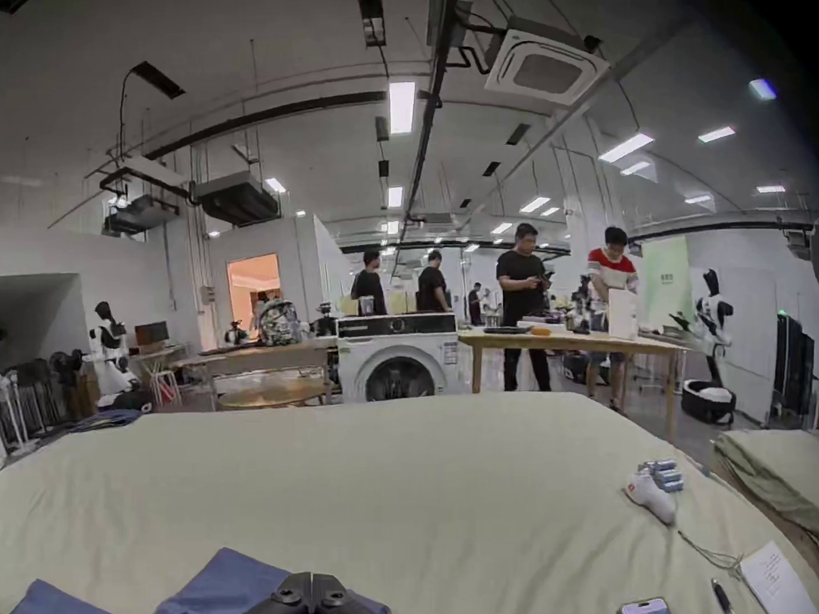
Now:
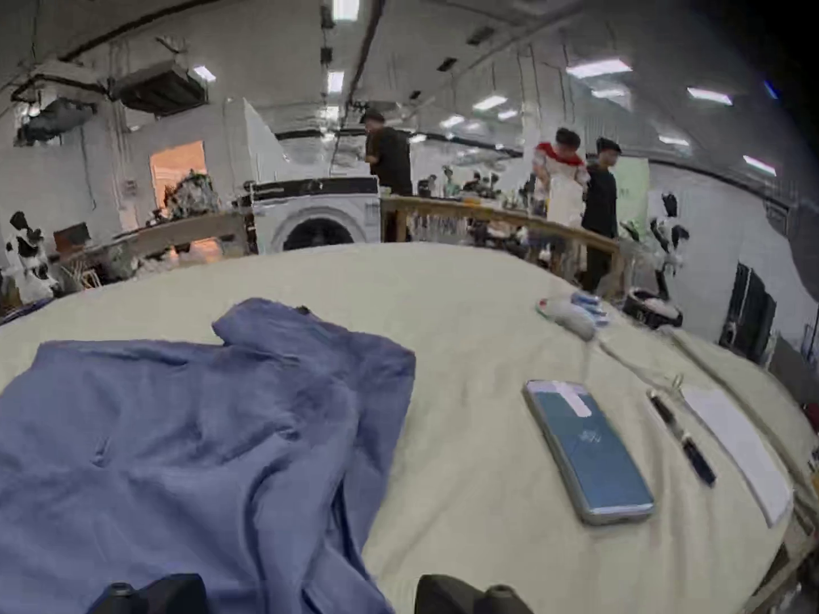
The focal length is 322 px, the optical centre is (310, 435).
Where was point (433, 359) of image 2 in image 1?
[550, 593]
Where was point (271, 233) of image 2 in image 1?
[354, 371]
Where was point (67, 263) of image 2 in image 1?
[146, 359]
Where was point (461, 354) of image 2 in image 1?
[570, 580]
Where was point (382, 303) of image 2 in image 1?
[495, 506]
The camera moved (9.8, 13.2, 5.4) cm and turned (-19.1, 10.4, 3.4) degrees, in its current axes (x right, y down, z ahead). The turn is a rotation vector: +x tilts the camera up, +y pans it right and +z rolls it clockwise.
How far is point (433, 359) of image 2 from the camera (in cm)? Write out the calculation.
Match in image 1: (550, 593)
Lens distortion: too large to triangulate
Depth: about 30.4 cm
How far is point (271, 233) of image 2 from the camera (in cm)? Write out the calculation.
Match in image 1: (354, 371)
Lens distortion: too large to triangulate
Depth: about 132.8 cm
